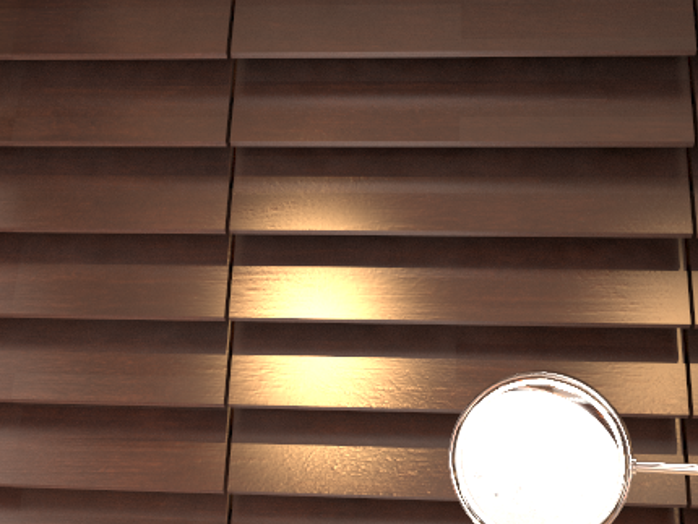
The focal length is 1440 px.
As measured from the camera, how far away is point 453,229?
121 inches

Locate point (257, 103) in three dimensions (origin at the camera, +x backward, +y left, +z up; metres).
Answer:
(-3.14, 0.20, 0.35)

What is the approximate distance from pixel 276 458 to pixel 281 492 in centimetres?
8

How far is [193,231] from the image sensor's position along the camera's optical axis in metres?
3.11

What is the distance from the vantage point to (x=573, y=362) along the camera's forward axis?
3.12 meters

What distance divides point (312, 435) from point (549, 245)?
662mm

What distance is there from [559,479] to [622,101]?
176cm

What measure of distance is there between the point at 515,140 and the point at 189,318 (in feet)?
2.61

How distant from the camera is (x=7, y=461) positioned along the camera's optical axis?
3.17m

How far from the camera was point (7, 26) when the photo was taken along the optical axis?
3160 mm

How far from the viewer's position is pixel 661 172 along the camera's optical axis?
10.2ft

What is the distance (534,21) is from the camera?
309 centimetres

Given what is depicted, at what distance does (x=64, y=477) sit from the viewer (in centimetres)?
314

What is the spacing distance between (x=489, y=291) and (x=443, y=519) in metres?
0.51

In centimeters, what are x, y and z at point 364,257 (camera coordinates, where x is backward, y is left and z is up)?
(-316, -3, 1)

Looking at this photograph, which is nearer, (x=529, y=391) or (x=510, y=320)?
(x=529, y=391)

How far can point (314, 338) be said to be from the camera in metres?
3.18

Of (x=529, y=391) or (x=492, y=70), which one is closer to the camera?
(x=529, y=391)

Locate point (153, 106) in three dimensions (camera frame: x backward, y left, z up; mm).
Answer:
(-3151, 430, 342)

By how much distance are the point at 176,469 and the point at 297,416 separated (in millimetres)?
294

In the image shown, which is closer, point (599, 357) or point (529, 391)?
point (529, 391)
